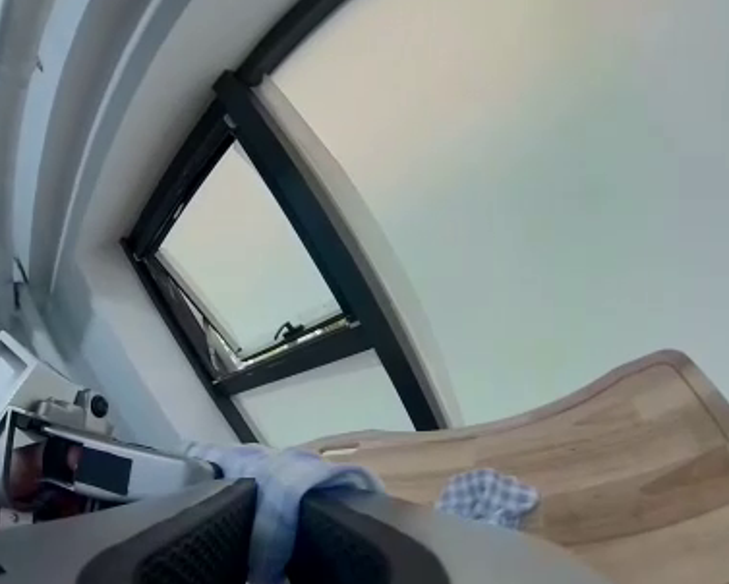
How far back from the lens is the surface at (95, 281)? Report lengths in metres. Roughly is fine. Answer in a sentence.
Seen from the camera, the surface at (95, 281) lies at a depth of 0.94 m.
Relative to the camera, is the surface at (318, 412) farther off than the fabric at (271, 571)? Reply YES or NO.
YES
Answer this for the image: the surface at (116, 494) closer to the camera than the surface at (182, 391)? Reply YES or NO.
YES
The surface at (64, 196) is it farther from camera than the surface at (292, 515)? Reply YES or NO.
YES
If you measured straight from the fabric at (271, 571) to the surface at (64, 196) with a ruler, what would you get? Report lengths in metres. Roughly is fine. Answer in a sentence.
From the fabric at (271, 571) to the surface at (64, 196) it is 1.48 m.
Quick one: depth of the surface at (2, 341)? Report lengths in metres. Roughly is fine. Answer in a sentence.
In this image, the depth of the surface at (2, 341) is roughly 0.09 m.
